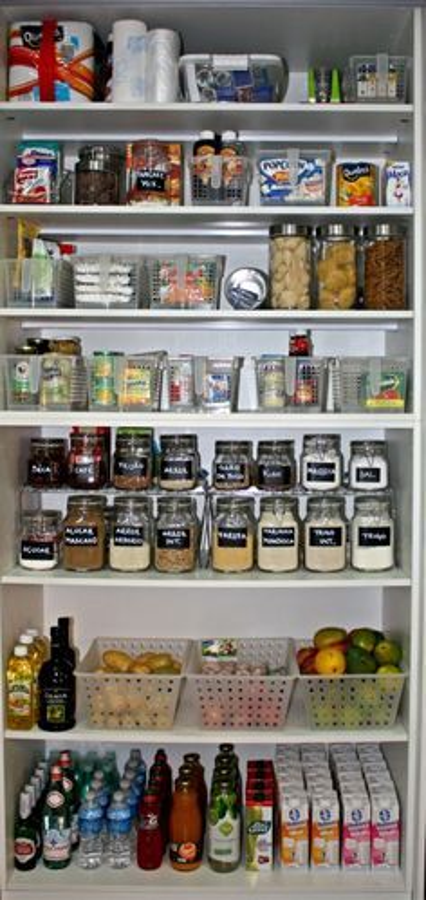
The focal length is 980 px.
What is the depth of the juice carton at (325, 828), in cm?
251.6
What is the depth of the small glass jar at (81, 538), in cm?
256.6
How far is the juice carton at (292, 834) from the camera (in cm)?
251.4
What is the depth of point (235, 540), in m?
2.553
